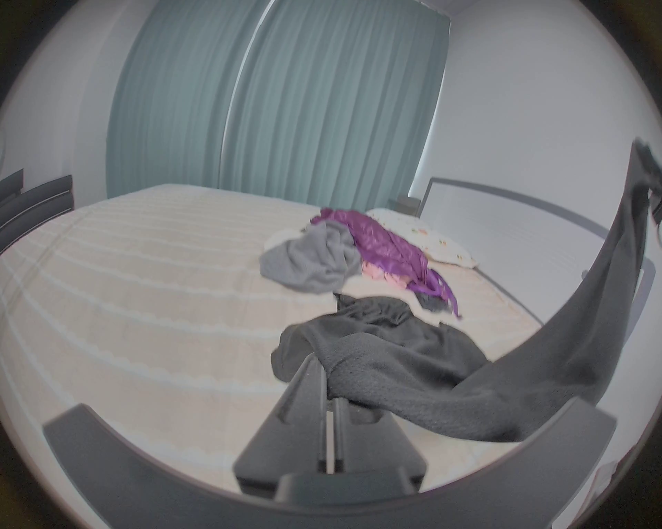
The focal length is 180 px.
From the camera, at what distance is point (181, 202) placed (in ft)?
2.11

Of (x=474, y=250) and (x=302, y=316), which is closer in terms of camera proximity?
(x=302, y=316)

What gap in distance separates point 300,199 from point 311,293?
1.31m

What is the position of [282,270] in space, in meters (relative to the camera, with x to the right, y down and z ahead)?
(-0.090, 0.012, 0.331)

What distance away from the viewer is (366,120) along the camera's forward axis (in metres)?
1.21

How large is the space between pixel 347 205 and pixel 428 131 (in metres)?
1.06

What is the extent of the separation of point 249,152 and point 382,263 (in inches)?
56.17

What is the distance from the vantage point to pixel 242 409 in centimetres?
13.6

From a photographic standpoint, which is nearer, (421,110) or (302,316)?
(302,316)

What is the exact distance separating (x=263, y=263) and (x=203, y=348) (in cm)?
20.4

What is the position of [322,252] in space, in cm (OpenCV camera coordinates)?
(-1.6, -2.2, 34.2)

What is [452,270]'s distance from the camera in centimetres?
69.5

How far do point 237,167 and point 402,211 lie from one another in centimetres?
146.2

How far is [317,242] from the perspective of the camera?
344mm

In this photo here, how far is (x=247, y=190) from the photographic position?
137.5 cm

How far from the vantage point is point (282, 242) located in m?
0.38

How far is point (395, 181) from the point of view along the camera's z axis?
5.014ft

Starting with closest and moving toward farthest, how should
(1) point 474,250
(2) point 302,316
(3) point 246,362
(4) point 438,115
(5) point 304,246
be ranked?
(3) point 246,362
(2) point 302,316
(5) point 304,246
(1) point 474,250
(4) point 438,115

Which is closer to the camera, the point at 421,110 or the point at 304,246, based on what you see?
the point at 304,246

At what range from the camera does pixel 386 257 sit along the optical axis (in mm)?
464

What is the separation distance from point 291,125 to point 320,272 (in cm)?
142.9

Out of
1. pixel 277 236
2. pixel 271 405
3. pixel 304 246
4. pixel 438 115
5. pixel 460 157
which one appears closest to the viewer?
pixel 271 405

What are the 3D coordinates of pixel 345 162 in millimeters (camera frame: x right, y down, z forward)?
(121, -853, 1362)
